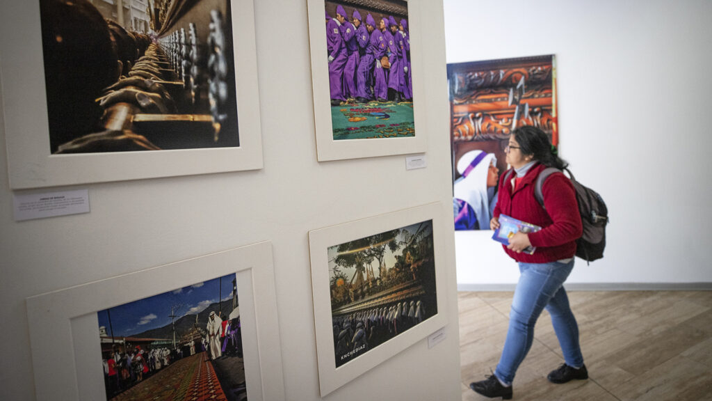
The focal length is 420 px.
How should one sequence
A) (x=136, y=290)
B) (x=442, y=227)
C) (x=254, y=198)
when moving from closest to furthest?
(x=136, y=290) < (x=254, y=198) < (x=442, y=227)

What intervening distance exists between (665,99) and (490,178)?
191cm

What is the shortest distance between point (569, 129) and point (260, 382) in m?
4.45

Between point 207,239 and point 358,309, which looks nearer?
point 207,239

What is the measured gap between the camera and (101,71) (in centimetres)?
96

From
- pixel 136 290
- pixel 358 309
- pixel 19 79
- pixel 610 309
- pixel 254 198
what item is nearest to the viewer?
pixel 19 79

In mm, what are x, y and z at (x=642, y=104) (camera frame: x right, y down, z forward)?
(2990, -999, 4430)

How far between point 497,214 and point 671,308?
8.51 feet

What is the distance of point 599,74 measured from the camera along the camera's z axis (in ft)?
14.8

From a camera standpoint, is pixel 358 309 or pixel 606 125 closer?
pixel 358 309

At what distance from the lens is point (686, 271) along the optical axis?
14.9 feet

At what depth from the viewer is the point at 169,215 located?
1.11 m

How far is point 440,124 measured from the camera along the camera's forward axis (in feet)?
6.08

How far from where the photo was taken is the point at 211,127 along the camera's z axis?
45.1 inches

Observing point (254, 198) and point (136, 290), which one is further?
point (254, 198)

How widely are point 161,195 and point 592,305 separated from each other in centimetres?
446

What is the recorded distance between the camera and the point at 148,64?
1.03 metres

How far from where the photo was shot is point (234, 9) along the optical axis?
118 centimetres

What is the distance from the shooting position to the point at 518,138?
8.79 feet

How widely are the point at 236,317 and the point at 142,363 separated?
26 cm

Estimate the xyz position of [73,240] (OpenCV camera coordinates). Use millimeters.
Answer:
(-648, 92, 972)

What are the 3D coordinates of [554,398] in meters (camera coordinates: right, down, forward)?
(1.31, 1.30, 2.79)

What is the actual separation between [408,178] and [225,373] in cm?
98
